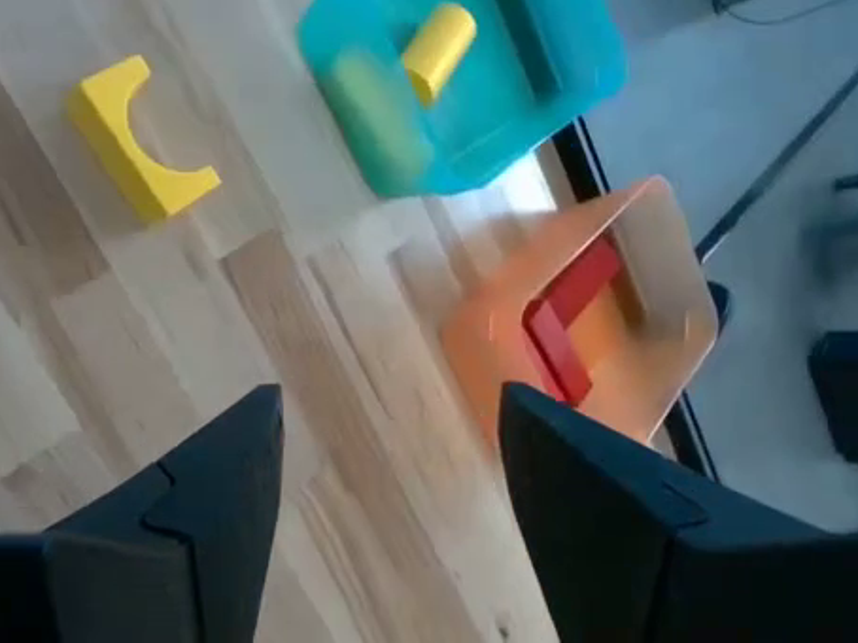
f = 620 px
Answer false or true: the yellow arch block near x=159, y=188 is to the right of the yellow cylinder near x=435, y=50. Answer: false
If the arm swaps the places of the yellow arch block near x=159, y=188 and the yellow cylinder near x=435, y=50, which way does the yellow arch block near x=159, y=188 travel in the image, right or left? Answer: right
